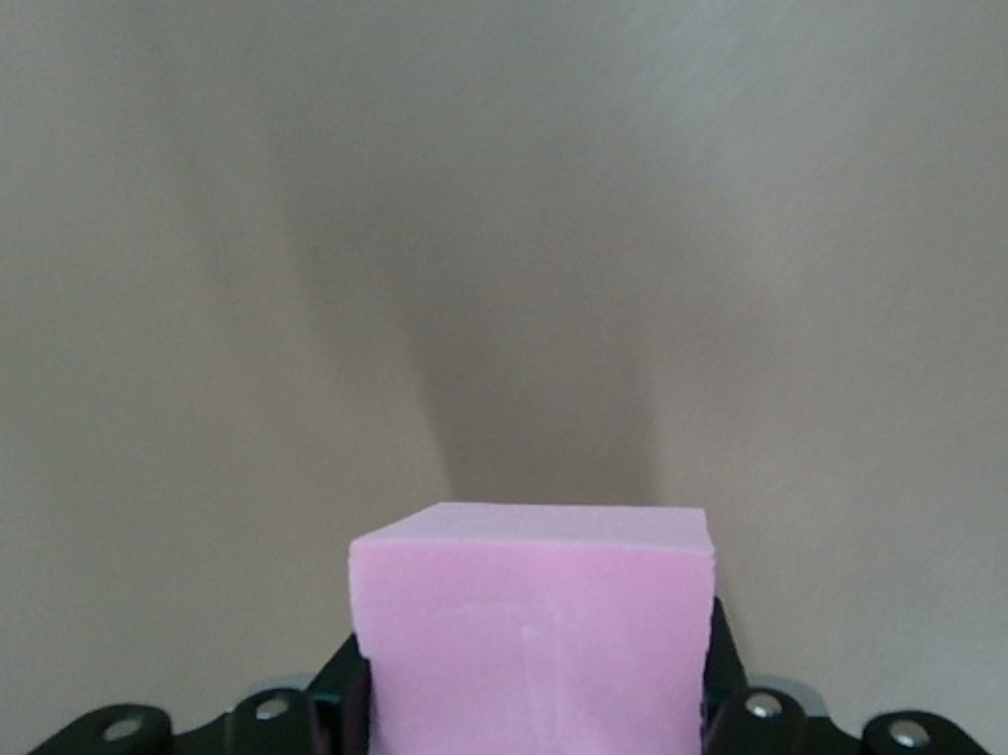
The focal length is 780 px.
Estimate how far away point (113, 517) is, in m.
0.289
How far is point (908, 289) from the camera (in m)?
0.230
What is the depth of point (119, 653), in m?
0.290
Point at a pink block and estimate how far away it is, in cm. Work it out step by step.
Pixel: (534, 639)
Edges: (372, 671), (699, 674)
Span in the image = sqrt((699 - 372)^2 + (674 - 671)^2) = 327 px
Actual span ≈ 5.5 cm
Distance = focal length * actual span / span in the image = 780 * 5.5 / 327 = 13.1 cm
